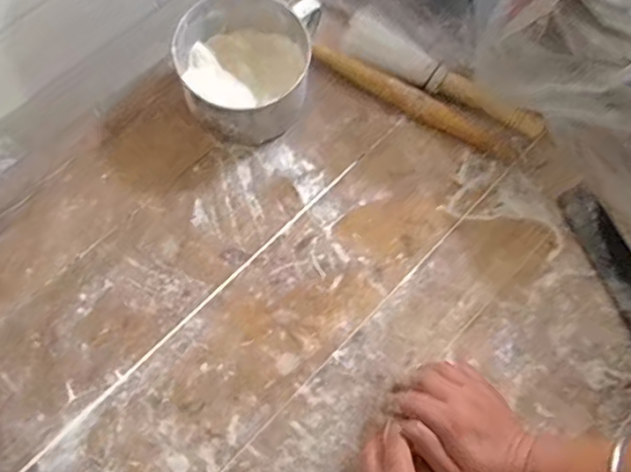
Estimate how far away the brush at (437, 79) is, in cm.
69.3
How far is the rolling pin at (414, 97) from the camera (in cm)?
68.9
